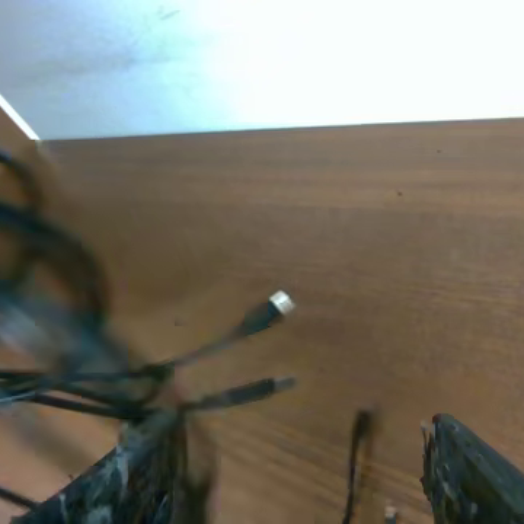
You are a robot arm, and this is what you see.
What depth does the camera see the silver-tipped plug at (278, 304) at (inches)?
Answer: The silver-tipped plug at (278, 304) sits about 17.3 inches away.
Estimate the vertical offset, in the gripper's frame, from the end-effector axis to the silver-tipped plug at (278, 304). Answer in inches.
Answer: The up/down offset of the silver-tipped plug at (278, 304) from the tool axis, in the gripper frame, is 5.8 inches down.
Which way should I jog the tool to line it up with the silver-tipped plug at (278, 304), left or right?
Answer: The silver-tipped plug at (278, 304)? left.
